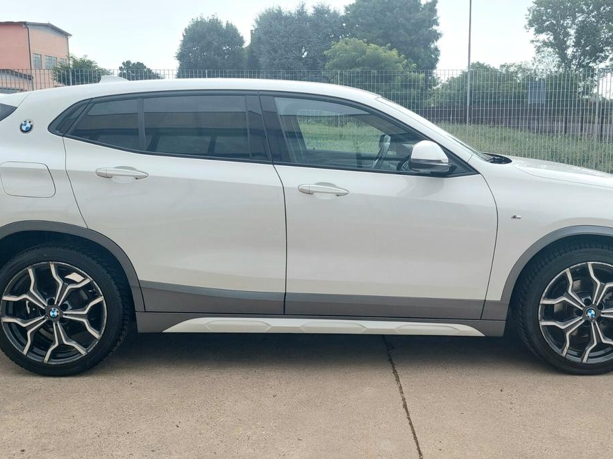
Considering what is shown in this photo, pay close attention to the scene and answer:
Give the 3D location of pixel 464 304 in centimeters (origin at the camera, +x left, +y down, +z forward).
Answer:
(-88, 42, 353)

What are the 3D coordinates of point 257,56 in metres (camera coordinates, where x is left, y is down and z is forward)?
(5.31, -18.80, 67.99)

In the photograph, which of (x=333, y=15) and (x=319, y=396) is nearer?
(x=319, y=396)

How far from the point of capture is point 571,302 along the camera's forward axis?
3.50m

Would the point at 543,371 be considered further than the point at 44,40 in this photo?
No

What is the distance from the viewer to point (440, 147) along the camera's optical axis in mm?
3524

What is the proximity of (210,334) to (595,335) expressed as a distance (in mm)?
2425

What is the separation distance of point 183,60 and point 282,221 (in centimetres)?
7314

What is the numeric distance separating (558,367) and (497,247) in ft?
2.66

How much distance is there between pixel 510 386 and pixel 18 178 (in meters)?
2.93

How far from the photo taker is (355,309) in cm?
351

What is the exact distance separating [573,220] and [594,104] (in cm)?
1074

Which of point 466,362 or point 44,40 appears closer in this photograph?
point 466,362

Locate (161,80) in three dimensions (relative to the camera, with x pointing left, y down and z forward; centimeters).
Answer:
(84, -86, 362)

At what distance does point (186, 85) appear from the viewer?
365 cm

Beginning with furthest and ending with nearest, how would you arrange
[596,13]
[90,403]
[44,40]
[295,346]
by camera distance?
[44,40], [596,13], [295,346], [90,403]

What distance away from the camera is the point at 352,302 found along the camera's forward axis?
350 centimetres

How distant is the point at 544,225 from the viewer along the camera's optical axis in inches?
135

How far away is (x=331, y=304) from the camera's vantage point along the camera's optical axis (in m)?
3.51

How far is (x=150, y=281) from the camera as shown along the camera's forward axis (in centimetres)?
352

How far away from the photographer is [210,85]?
3.65 metres

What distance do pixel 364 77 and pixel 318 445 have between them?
36.0 feet

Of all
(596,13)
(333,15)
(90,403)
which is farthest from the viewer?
(333,15)
